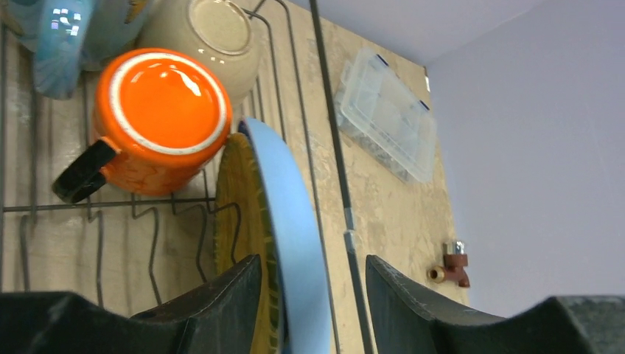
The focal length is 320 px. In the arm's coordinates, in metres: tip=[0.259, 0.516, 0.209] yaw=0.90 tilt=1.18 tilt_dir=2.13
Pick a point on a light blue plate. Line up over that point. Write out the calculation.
Light blue plate: pixel (293, 221)
Going straight down, the gripper lands at: (303, 261)
Error right in the image: about -0.006 m
Error up in the image: about 0.018 m
Image right, in the arm's axes = (cos(yaw), sin(yaw)) = (cos(0.90), sin(0.90)) = (0.622, 0.783)
Image up, in the arm's axes = (-sin(yaw), cos(yaw)) = (-0.783, 0.622)
Move = error right * image right + error up * image up = -0.006 * (0.622, 0.783) + 0.018 * (-0.783, 0.622) = (-0.018, 0.006) m
New position = tip + move = (0.259, 0.516) + (-0.018, 0.006) = (0.241, 0.522) m
Length of the move = sqrt((-0.018)^2 + 0.006^2) = 0.019 m
Lined up before moving (within 0.02 m)? 0.019 < 0.02, so yes
